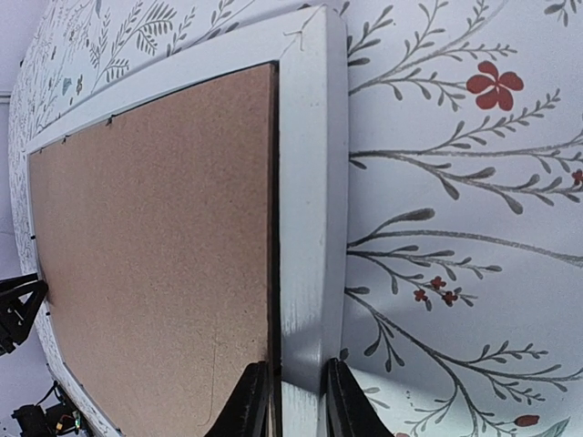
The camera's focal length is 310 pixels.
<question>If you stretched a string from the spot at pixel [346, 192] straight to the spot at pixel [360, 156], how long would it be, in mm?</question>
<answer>11mm</answer>
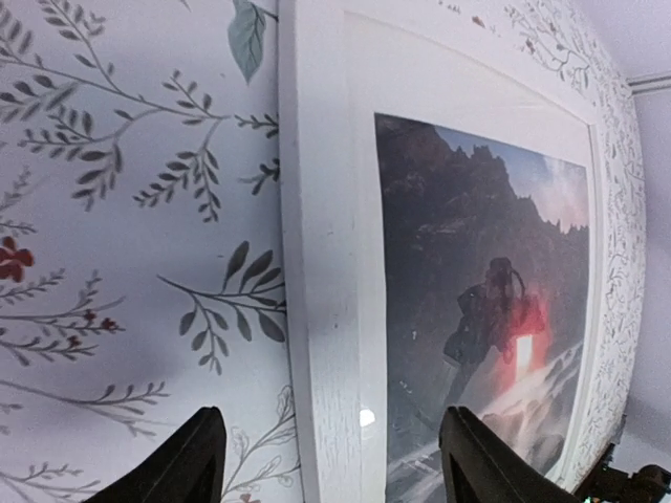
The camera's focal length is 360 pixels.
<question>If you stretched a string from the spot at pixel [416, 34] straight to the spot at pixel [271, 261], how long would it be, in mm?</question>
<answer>130mm</answer>
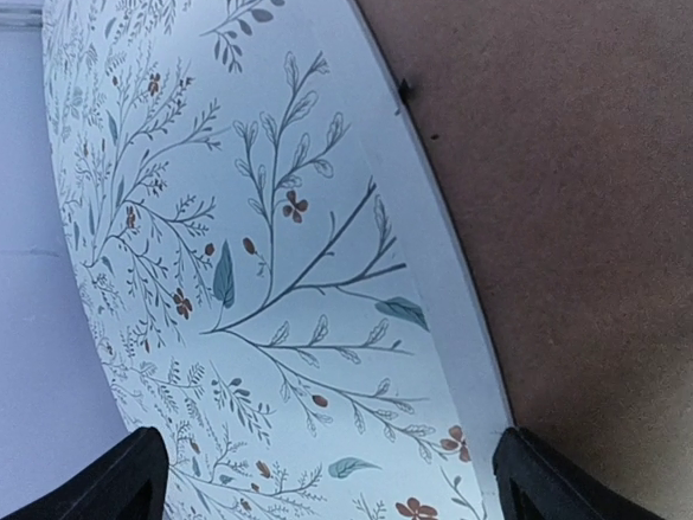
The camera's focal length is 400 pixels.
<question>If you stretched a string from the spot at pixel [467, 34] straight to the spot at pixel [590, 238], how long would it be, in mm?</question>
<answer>57mm</answer>
